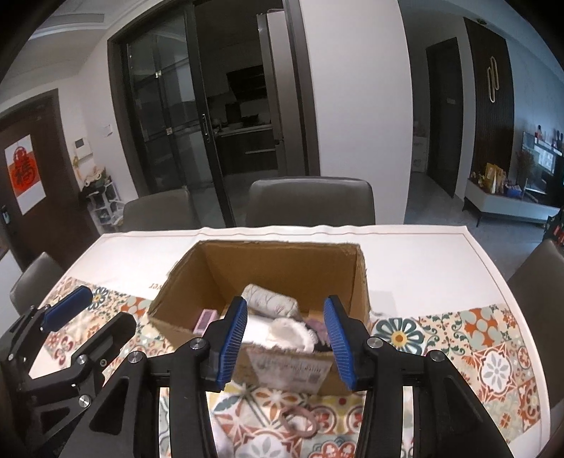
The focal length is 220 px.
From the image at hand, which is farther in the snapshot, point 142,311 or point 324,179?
point 324,179

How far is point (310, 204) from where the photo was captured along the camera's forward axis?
597mm

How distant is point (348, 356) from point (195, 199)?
184.5cm

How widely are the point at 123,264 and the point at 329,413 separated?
0.671 meters

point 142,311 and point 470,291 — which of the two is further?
point 142,311

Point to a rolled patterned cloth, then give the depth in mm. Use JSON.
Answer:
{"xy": [271, 301], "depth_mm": 270}

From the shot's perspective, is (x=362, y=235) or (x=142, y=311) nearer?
(x=142, y=311)

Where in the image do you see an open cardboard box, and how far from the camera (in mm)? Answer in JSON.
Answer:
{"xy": [281, 265], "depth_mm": 293}

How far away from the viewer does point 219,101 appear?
10.193 ft

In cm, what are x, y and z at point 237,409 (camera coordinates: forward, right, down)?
(21.7, -6.2, 24.1)

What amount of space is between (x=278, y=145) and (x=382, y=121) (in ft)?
2.446

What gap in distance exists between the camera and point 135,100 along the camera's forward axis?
4.152 ft

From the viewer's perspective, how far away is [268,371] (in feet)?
0.613

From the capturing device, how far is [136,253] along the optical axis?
23.40 inches

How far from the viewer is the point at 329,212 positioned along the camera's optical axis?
0.585 meters

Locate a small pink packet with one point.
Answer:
(207, 318)

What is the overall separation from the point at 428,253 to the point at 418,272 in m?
0.079

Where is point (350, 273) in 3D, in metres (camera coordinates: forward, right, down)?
(0.275, 0.090, 0.058)

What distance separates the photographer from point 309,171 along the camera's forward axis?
1.318 metres

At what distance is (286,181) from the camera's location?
0.613 meters
